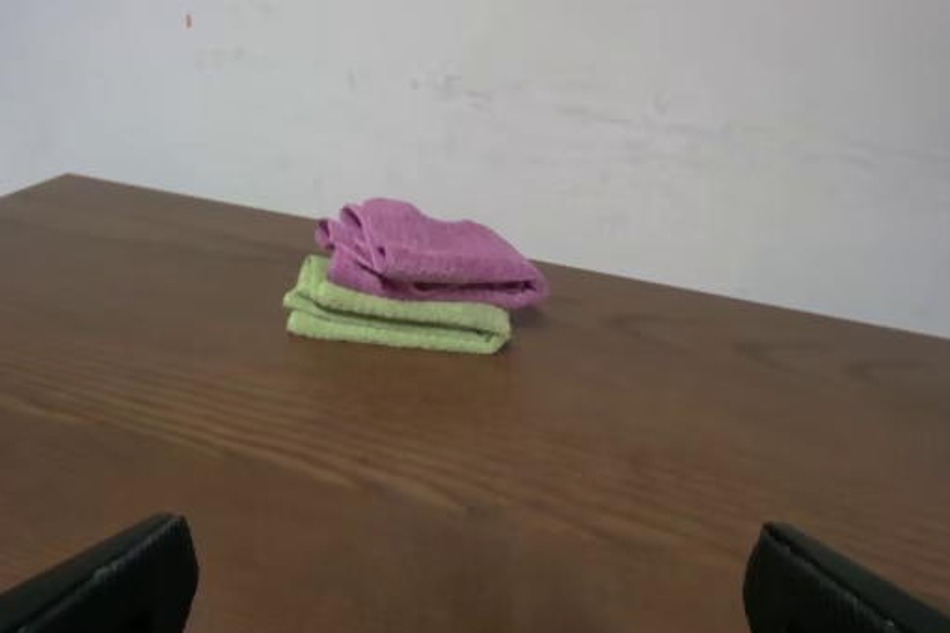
Prompt: Figure out the distance from the fingertips to the purple towel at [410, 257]. Give it in m. Answer in a sentence.
Response: From the fingertips, the distance to the purple towel comes to 0.338m.

Prompt: sideways offset the cloth at [343, 315] vs gripper
Give it in m. Answer in a sentence.
Response: Lining my fingers up with the cloth at [343, 315] takes a sideways move of 0.089m left.

Prompt: What distance along the pointing axis separates the jaws from the cloth at [343, 315], in m? Answer in a sentence.
Response: The approach depth from the fingertips to the cloth at [343, 315] is about 0.328m.

